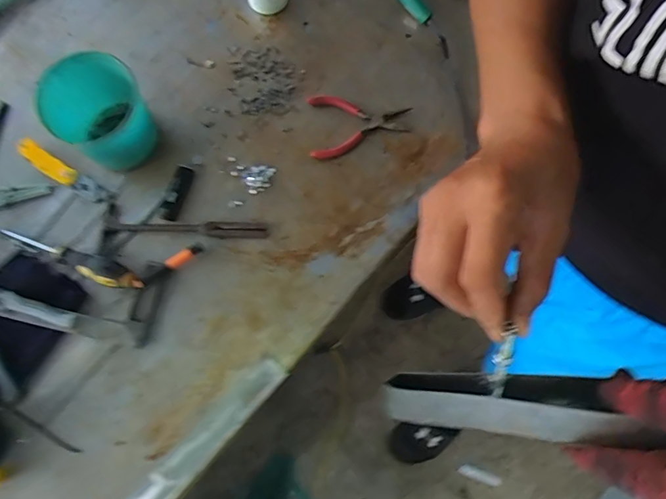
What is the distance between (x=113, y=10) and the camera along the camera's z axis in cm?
73.2

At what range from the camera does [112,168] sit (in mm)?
659

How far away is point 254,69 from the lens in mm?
721

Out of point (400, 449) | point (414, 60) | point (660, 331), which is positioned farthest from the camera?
point (400, 449)

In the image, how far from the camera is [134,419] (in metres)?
0.585

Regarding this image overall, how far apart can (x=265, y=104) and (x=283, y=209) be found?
0.557ft

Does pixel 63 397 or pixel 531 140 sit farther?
pixel 63 397

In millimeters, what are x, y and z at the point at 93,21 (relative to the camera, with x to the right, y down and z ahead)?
(-367, -350, 732)

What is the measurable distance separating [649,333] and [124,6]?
831mm

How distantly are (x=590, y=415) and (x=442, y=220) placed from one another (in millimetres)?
146

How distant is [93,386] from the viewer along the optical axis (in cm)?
59.6

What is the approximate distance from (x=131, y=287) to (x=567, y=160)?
0.526m

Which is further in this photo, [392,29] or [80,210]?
[392,29]

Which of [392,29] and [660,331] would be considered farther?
[392,29]

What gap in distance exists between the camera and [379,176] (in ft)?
2.195

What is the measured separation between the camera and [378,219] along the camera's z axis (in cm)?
65.6

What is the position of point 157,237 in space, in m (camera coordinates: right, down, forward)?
(-0.234, -0.016, 0.638)

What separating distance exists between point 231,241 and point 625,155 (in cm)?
45.9

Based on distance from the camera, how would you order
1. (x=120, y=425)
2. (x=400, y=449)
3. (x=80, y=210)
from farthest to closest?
1. (x=400, y=449)
2. (x=80, y=210)
3. (x=120, y=425)

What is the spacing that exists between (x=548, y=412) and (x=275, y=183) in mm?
478

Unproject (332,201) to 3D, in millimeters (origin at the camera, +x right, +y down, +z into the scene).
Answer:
(-1, -66, 659)

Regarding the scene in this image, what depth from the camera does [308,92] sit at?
0.710m

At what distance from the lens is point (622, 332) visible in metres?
0.480
